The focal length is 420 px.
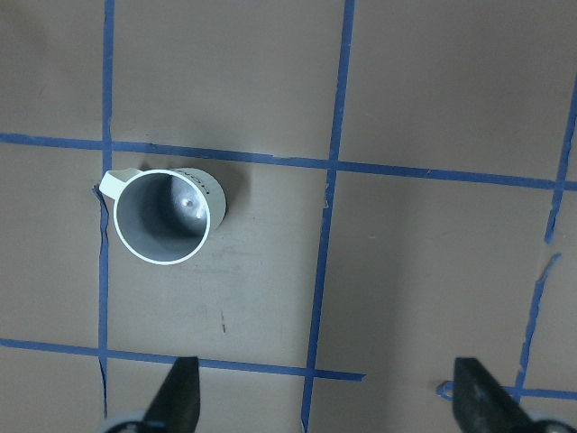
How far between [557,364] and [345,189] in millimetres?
315

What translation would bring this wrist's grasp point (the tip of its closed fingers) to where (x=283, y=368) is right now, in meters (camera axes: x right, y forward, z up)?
(-0.022, 0.320, -0.117)

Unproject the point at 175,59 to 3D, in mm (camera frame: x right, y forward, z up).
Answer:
(-120, 427, 159)

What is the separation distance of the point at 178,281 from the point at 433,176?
30.1 centimetres

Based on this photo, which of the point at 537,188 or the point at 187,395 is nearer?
the point at 187,395

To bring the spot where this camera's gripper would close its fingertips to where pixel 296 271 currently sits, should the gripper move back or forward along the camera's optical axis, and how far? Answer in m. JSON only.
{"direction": "forward", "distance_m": 0.300}

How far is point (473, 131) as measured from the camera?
43.1 centimetres

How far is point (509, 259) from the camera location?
17.81 inches

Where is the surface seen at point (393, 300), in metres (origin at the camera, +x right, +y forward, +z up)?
(0.112, 0.464, -0.095)

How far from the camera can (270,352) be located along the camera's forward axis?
0.477 metres

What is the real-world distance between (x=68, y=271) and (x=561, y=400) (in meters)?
0.581

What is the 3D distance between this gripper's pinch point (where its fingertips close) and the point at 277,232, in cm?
29.8

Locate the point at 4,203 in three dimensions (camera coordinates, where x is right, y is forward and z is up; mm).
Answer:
(-316, 455, 13)

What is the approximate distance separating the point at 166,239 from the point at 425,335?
11.92 inches

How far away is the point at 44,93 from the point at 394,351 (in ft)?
1.544

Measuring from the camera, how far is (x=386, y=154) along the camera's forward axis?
437 mm

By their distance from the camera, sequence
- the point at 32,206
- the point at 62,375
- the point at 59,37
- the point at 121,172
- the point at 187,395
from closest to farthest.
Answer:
the point at 187,395, the point at 121,172, the point at 59,37, the point at 32,206, the point at 62,375

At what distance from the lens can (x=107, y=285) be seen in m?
0.468

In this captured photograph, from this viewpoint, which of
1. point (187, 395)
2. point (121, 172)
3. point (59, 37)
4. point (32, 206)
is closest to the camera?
point (187, 395)

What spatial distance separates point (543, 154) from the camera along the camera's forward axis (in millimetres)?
433

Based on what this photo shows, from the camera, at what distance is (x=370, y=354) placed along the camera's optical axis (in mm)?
475

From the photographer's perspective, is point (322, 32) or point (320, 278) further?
point (320, 278)

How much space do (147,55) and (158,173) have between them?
0.465 feet

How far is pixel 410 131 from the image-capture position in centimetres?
43.3

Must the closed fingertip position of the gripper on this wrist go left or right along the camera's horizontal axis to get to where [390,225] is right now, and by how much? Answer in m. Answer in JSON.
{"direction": "right", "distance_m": 0.094}

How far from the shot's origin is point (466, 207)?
44.4 centimetres

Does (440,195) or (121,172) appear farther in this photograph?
(440,195)
